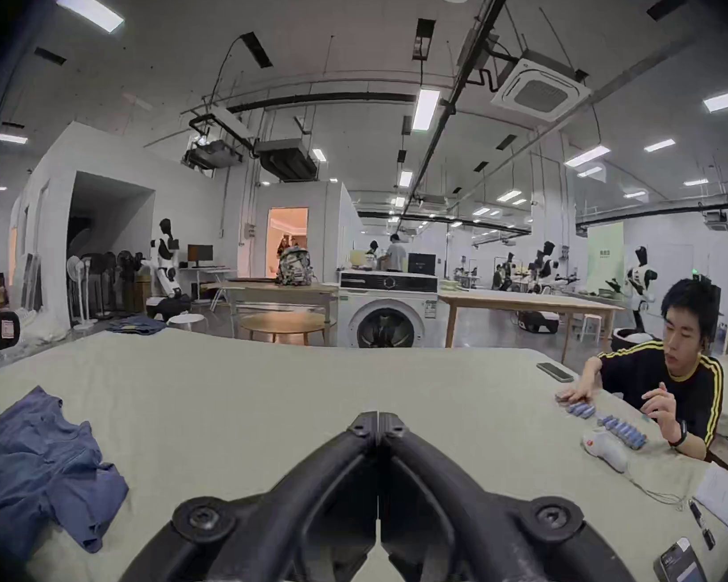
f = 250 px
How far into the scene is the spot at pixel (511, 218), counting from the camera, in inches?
297.8 inches.
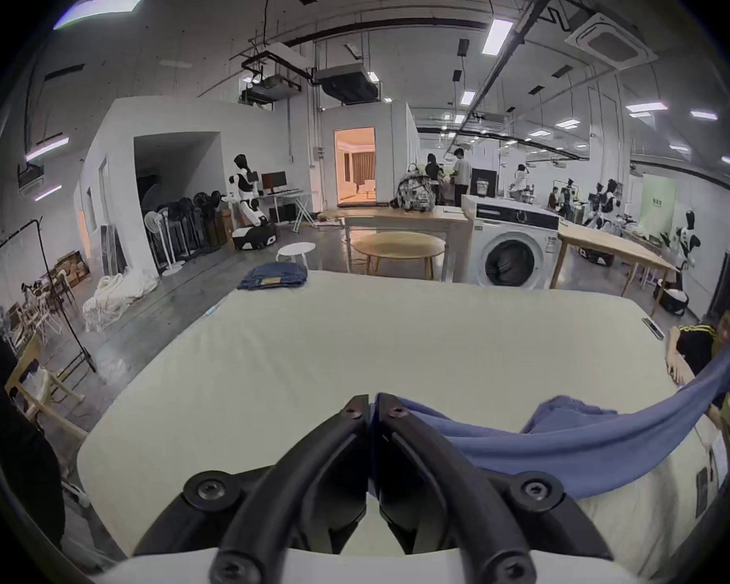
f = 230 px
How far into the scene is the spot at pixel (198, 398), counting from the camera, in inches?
15.5 inches.
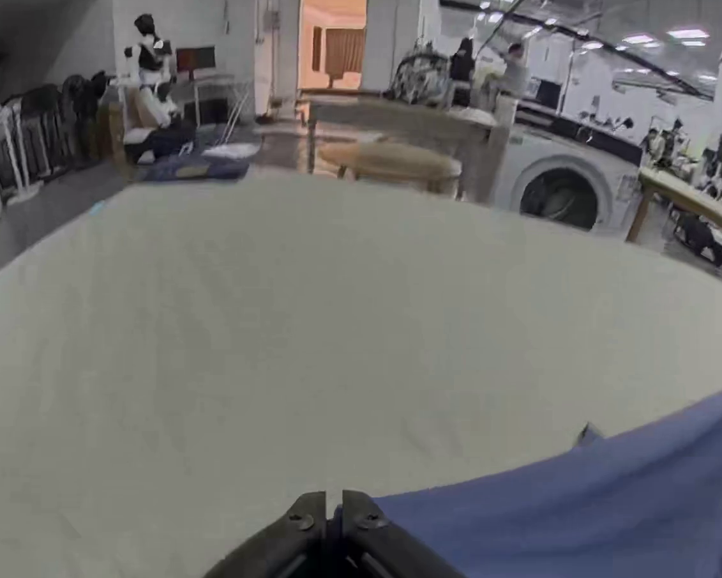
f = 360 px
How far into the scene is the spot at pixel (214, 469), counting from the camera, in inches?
10.9 inches.
